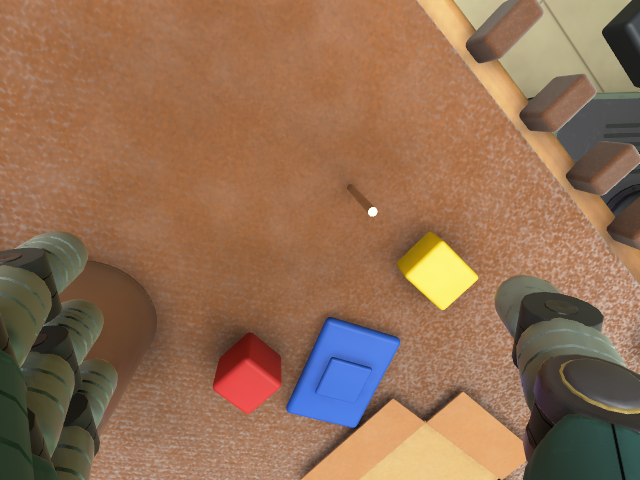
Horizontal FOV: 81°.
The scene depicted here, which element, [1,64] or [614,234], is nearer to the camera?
[1,64]

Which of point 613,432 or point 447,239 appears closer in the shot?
point 613,432

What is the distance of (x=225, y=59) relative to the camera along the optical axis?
309 millimetres

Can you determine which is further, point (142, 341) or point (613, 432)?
point (142, 341)

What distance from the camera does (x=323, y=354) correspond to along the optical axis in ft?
1.32

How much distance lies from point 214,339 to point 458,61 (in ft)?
1.18

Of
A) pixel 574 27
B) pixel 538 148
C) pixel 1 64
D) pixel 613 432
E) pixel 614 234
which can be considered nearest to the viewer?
pixel 613 432

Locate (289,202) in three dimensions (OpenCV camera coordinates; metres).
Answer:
(-0.029, -0.036, 0.355)

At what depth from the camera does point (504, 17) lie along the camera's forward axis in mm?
298

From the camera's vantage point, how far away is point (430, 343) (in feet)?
1.40

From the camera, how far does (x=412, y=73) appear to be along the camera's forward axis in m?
0.33

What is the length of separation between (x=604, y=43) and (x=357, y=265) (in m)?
1.21

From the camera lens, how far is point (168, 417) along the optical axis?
1.383 ft

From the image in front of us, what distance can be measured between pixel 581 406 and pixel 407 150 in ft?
0.91

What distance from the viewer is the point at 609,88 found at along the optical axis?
3.697 ft

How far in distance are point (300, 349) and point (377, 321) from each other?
9.0 cm

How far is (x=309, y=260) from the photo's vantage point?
0.38m

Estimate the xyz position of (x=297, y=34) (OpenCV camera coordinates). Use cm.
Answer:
(-1.9, -17.0, 30.9)

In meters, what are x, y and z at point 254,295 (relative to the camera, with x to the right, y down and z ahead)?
(-0.067, 0.057, 0.383)

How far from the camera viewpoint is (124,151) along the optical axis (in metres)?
0.32

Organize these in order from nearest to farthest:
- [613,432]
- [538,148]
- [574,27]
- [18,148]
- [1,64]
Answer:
[613,432] → [1,64] → [18,148] → [538,148] → [574,27]

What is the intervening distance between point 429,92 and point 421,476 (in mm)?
467

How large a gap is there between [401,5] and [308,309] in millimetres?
293
